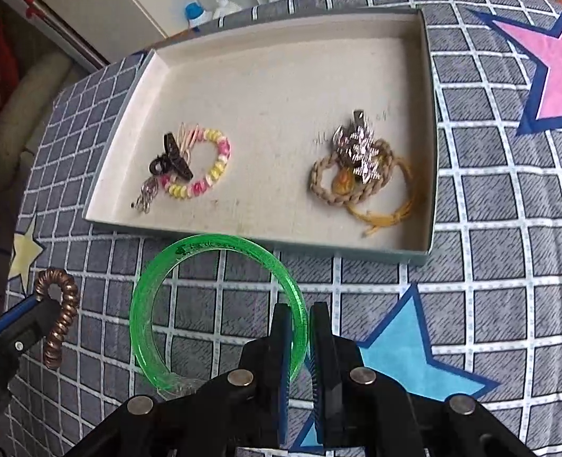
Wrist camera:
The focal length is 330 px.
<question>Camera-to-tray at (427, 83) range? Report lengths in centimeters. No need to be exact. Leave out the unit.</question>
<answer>20</answer>
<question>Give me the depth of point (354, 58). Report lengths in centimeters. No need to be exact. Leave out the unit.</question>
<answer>25</answer>
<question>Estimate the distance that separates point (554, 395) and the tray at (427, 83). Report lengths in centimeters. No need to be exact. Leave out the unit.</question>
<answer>24</answer>
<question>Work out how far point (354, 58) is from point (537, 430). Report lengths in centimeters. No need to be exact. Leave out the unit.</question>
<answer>32</answer>
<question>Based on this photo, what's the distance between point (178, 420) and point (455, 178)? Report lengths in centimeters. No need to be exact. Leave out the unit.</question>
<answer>21</answer>
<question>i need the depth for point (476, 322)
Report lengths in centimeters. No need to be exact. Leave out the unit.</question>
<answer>17</answer>
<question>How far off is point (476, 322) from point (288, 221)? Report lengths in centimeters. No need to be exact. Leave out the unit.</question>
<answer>14</answer>
